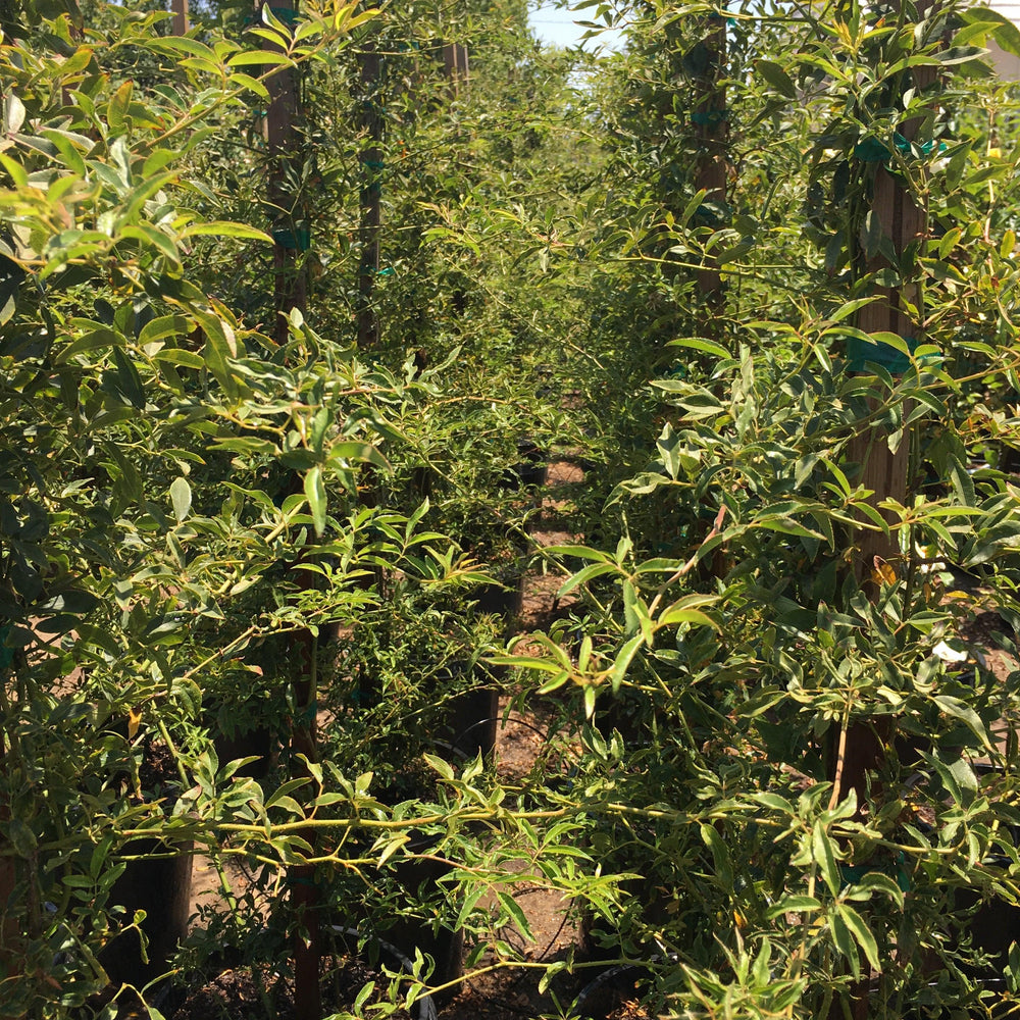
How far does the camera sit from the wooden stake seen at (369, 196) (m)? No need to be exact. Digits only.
1.87
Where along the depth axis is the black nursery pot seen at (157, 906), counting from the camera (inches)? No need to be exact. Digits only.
71
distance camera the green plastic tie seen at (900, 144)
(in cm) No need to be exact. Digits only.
120
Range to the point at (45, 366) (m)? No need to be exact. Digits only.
1.09
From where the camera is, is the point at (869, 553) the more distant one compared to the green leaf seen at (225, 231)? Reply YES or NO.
YES.
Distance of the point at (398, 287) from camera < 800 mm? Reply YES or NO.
NO.
